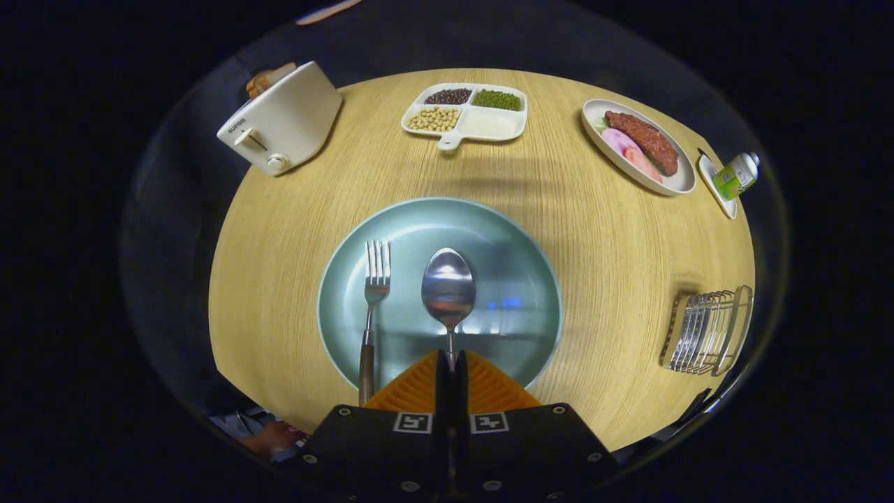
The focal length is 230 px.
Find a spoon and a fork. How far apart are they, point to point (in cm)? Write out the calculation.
Spoon: pixel (448, 283), depth ≈ 17.7 cm
Fork: pixel (377, 287), depth ≈ 19.9 cm
Difference in the image plane ≈ 6.6 cm
Depth difference = 19.9 − 17.7 = 2.2 cm
Total distance = √(difference in the image plane² + depth difference²) = √(6.6² + 2.2²) = 7.0 cm
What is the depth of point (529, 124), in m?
0.245
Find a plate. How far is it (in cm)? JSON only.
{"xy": [510, 329], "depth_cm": 17.9}
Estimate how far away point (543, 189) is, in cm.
21.7
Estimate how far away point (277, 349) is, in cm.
21.1
